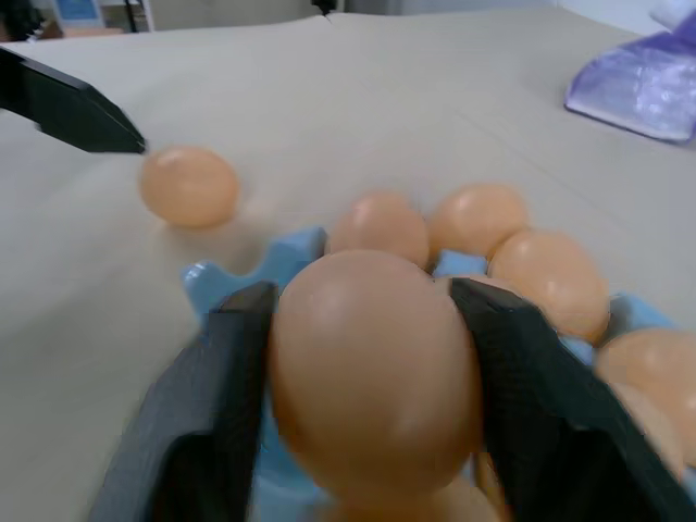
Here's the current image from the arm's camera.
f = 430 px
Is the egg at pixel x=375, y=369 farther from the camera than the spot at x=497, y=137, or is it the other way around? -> The spot at x=497, y=137
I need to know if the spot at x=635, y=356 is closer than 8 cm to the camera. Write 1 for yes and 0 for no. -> 0
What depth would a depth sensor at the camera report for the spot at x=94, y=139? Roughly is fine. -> About 18 cm
